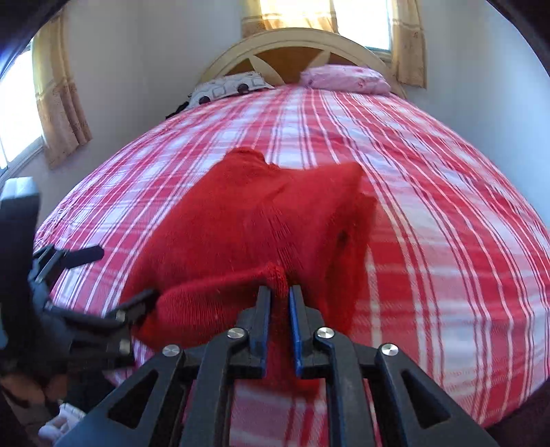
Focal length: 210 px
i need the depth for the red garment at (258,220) Roughly 15.2 centimeters.
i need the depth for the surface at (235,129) Roughly 55.5 centimeters.
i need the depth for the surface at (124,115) Roughly 124.8 centimeters.
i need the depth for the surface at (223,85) Roughly 115.0 centimeters.
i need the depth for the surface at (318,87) Roughly 105.5 centimeters.
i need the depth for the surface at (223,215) Roughly 17.0 centimeters.
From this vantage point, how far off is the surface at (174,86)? Roughly 145.0 centimeters.
